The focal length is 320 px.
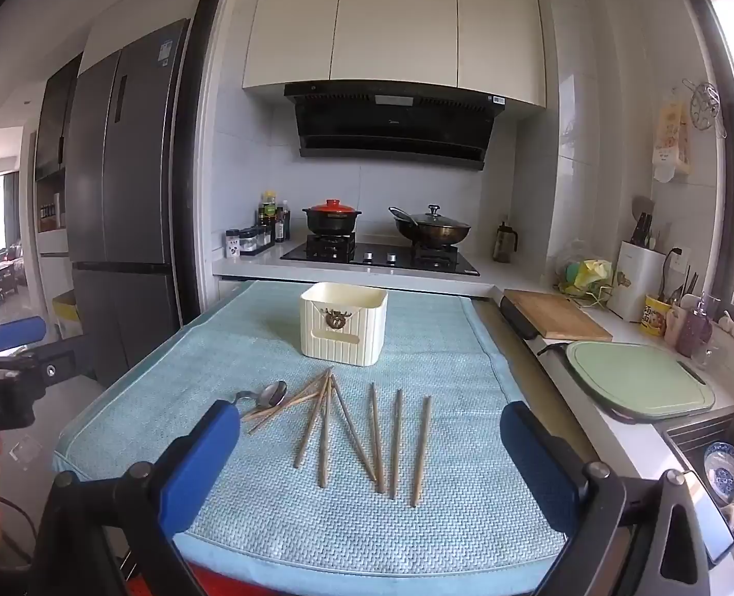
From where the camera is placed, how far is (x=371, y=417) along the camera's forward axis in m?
0.475

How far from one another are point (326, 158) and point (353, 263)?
2.219ft

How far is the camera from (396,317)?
85.6cm

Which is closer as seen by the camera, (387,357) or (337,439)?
(337,439)

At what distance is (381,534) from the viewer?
275 millimetres

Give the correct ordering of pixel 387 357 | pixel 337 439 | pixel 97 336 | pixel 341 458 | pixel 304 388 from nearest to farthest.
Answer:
pixel 341 458 → pixel 337 439 → pixel 304 388 → pixel 387 357 → pixel 97 336

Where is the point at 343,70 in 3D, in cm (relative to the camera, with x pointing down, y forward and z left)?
(-89.5, 100.6, 9.3)

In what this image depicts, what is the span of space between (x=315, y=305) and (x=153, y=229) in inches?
35.44

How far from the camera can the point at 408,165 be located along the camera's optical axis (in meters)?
1.466

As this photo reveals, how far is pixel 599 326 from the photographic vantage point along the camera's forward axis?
669 mm

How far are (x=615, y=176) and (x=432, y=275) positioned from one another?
79.8 centimetres

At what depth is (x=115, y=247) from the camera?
3.502ft

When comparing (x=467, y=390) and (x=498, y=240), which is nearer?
(x=467, y=390)

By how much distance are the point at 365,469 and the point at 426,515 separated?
0.104m

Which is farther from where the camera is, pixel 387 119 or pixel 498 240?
pixel 498 240

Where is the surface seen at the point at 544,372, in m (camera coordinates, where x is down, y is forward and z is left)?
(0.164, 0.614, -0.395)

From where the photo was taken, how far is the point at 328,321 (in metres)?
0.600

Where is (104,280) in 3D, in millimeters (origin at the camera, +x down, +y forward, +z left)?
(-95, 1125, 1253)

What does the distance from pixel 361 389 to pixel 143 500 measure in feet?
1.665

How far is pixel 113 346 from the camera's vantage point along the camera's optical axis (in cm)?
124.6

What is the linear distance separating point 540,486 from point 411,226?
117.0 centimetres

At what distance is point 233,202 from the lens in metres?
1.208

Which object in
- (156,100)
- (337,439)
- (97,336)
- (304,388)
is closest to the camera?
(337,439)
